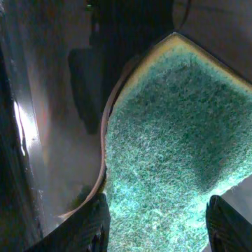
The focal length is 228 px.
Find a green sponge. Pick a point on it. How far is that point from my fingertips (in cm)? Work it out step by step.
Where the fingertips would meet: pixel (155, 206), depth: about 9.5 cm
Green sponge: pixel (198, 140), depth: about 8.4 cm
Forward = object depth - fingertip depth = 8.4 - 9.5 = -1.1 cm
Right of the fingertips: about 1.6 cm
Down from the fingertips: about -2.9 cm
Total distance = sqrt(forward^2 + right^2 + down^2) = sqrt((-1.1)^2 + 1.6^2 + (-2.9)^2) = 3.5 cm
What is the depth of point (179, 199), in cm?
9.7
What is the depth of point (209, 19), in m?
0.09
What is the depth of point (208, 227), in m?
0.09
